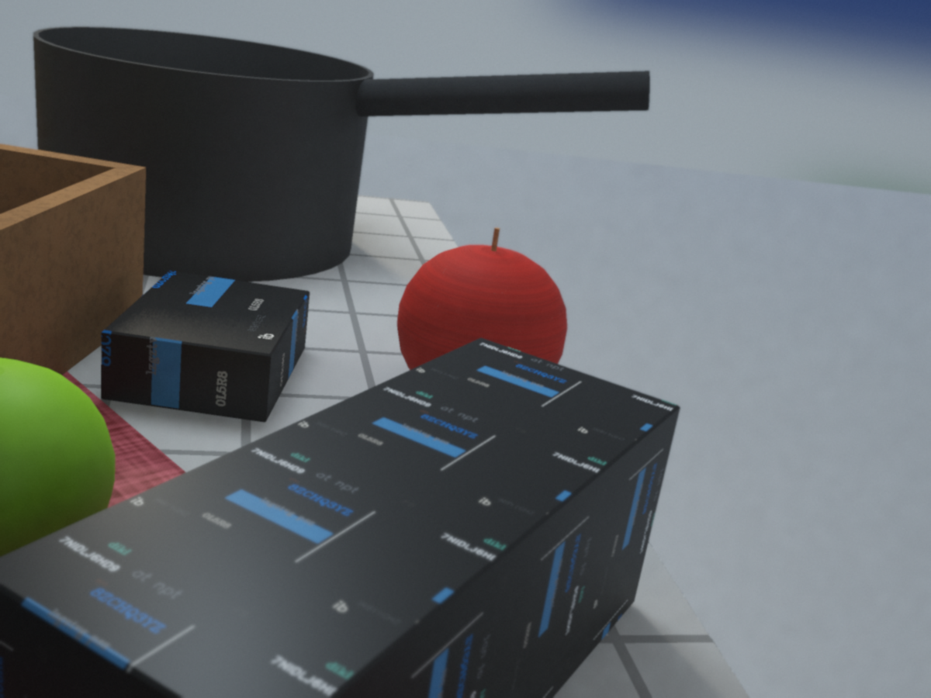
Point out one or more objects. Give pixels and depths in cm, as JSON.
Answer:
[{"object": "pot", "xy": [257, 139], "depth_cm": 54.7}]

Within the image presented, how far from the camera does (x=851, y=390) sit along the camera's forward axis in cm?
239.9

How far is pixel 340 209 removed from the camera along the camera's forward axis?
61.4 centimetres

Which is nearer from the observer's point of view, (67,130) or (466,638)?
(466,638)

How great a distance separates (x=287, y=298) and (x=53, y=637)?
30.3cm

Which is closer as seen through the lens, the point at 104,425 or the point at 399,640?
the point at 399,640

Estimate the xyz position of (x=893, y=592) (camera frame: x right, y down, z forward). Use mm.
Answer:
(666, 380, 1567)

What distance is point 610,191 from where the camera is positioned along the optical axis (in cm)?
428.0

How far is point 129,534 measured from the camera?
7.89 inches

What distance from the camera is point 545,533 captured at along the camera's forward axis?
23.2 centimetres

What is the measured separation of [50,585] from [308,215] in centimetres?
42.3

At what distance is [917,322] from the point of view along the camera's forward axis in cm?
304.2

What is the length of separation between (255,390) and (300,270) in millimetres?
200

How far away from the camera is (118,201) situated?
456 millimetres

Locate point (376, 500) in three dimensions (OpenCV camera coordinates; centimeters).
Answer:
(-2.0, 3.4, 22.6)

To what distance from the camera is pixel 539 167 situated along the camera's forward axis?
4.574 meters

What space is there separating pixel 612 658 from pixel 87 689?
172mm

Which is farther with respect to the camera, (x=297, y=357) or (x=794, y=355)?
(x=794, y=355)
